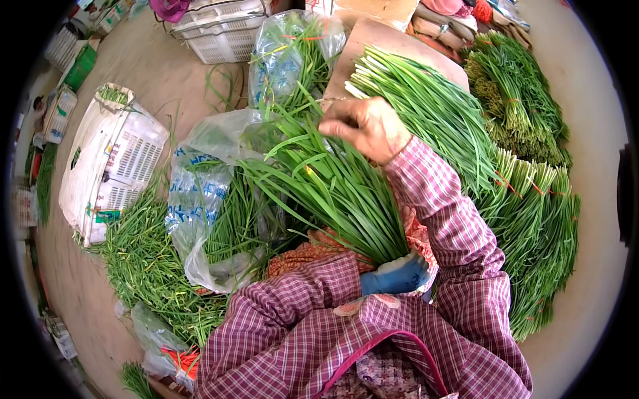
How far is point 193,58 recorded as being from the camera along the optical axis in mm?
822

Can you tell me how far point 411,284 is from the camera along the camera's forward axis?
12.62 inches

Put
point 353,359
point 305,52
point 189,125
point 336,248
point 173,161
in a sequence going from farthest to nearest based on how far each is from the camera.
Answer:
point 189,125
point 173,161
point 305,52
point 336,248
point 353,359

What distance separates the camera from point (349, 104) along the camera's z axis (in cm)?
22.7

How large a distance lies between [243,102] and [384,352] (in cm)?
95.9

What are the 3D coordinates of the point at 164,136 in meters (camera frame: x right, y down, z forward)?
(-0.732, -0.271, 0.712)

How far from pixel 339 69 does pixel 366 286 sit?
479mm

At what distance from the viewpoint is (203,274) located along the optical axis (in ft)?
1.756

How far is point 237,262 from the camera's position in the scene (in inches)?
25.28

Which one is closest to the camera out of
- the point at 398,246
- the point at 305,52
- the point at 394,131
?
the point at 394,131

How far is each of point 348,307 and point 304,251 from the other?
0.663 feet

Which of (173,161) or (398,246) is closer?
(398,246)

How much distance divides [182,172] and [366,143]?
0.633 m

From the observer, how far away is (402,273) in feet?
1.088

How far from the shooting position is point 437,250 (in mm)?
277

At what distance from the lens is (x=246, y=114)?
1.479ft

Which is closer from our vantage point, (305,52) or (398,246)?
(398,246)

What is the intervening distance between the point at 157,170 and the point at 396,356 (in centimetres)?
107.9

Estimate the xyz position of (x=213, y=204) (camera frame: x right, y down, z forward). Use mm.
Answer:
(-335, 30, 568)

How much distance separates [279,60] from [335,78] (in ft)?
0.664

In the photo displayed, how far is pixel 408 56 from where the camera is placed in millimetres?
454

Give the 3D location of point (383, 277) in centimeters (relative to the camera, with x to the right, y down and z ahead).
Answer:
(11.6, 15.4, 34.7)
